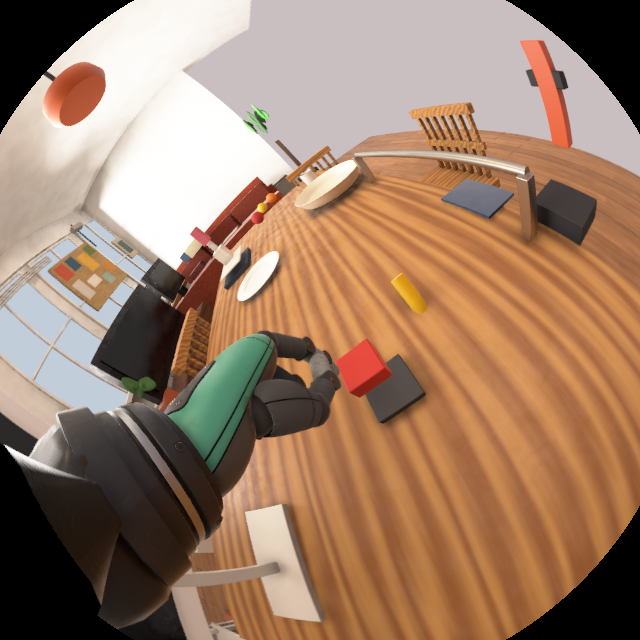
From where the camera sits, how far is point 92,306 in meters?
2.241

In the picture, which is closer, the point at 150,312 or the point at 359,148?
the point at 150,312

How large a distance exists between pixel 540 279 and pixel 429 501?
0.370 m

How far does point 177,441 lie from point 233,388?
36mm

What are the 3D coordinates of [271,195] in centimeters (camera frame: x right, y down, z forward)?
(-36.8, -94.5, 148.6)

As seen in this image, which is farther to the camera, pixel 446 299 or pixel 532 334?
pixel 446 299

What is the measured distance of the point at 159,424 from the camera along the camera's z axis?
0.051 meters

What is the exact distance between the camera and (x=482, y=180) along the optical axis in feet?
2.438

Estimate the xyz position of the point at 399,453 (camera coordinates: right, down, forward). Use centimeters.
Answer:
(11.2, 18.9, 26.2)

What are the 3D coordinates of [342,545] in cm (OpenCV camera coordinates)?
(3.4, 34.4, 21.4)

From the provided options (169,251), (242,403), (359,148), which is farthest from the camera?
(169,251)

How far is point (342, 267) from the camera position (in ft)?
1.889

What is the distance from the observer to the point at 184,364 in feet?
2.606

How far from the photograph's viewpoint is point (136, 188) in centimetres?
305.0

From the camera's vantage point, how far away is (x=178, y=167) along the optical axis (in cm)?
318.6

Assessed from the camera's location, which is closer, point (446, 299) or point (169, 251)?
point (446, 299)

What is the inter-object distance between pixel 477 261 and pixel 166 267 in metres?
3.507

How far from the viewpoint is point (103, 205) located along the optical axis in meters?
2.866

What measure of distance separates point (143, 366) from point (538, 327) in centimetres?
223.6

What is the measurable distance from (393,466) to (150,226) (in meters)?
5.703

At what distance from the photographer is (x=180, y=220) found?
390.2 cm

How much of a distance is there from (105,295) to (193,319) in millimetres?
3466

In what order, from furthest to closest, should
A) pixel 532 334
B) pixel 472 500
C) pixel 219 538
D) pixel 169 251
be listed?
pixel 169 251
pixel 219 538
pixel 532 334
pixel 472 500
